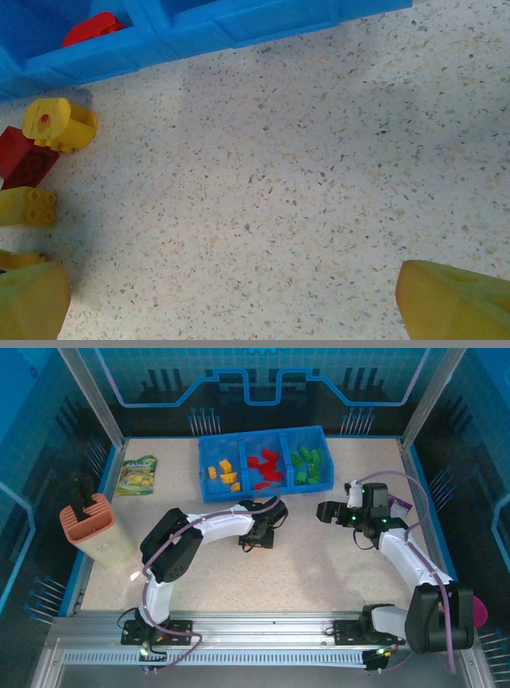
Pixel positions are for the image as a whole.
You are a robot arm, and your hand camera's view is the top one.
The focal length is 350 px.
Give me the longest visible dimension of the yellow round brick at (x=59, y=122). Answer in m. No need to be exact. Number only.
0.07

gripper aperture needed for the yellow round brick at (x=59, y=122), in m? No need to be exact. Number only.
0.05

How far is the yellow round brick at (x=59, y=122) from where the picture was taken, in m? No need to be exact. Number only.
0.29

